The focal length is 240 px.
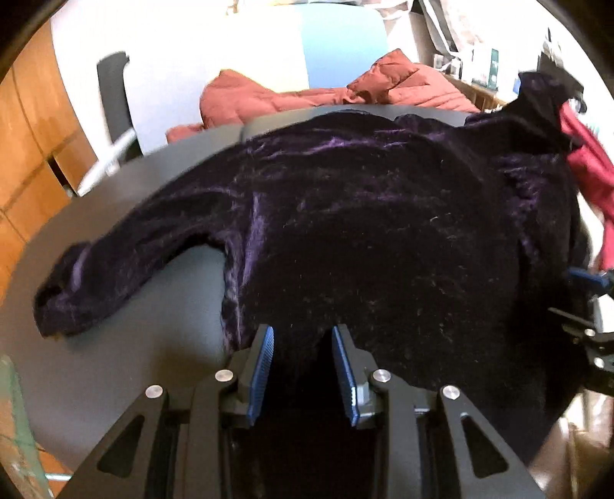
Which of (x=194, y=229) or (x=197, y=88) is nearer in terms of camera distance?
(x=194, y=229)

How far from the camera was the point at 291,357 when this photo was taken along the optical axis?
0.381ft

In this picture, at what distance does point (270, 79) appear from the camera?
68.2 centimetres

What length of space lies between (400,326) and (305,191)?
0.13m

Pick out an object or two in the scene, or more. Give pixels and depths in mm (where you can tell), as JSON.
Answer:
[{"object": "rust-red quilted jacket", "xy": [307, 96]}, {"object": "round grey table", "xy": [115, 365], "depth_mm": 137}]

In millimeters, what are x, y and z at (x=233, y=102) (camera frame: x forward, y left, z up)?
(520, 193, 462)

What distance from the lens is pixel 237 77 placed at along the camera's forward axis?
0.55 m

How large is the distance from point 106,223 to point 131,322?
210 mm

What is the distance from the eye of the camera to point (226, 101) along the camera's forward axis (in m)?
0.52

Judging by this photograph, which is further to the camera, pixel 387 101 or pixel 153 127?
pixel 153 127

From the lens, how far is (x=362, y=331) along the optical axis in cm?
11.9

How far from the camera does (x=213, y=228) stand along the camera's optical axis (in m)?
0.19

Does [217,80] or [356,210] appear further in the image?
[217,80]

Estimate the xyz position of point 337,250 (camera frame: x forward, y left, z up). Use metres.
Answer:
(0.150, -0.023, 0.011)

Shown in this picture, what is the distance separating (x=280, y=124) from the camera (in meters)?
0.35

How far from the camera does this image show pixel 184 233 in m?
0.19

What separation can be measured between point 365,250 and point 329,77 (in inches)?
36.31

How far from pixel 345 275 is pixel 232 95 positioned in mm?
688
